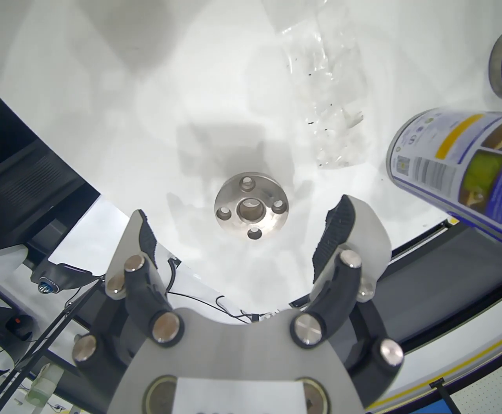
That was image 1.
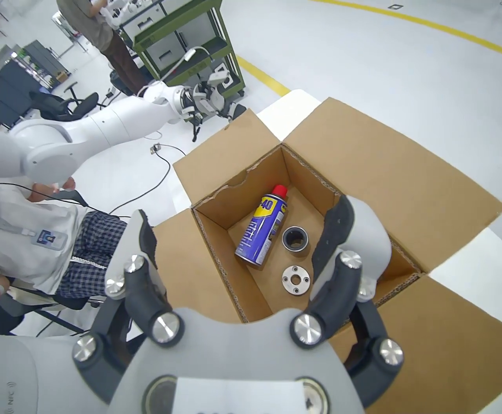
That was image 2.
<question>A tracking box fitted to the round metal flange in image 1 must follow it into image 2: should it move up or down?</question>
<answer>down</answer>
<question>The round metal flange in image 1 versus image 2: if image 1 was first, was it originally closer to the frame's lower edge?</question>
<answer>no</answer>
